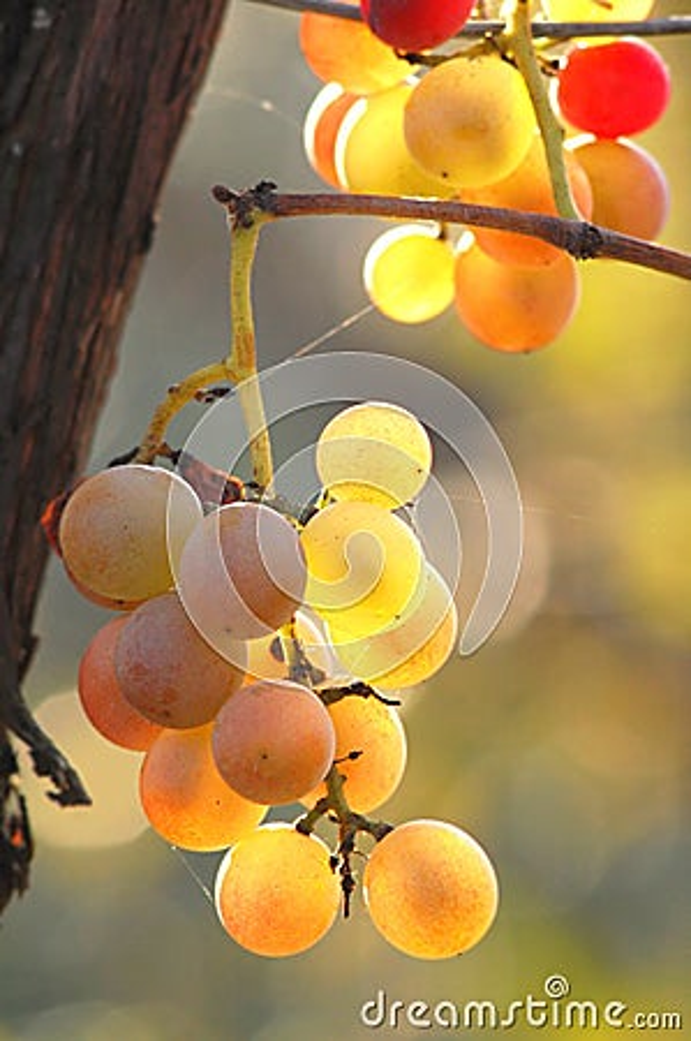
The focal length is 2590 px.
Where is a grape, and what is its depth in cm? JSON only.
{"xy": [241, 574], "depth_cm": 31.3}
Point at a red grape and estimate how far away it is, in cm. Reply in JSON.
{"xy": [613, 89], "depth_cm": 38.7}
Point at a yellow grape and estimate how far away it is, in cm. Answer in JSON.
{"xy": [128, 530], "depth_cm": 32.5}
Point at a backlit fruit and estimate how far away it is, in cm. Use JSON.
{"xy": [431, 889], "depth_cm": 32.7}
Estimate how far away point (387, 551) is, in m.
0.32
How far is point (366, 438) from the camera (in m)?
0.34
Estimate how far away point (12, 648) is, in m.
0.41
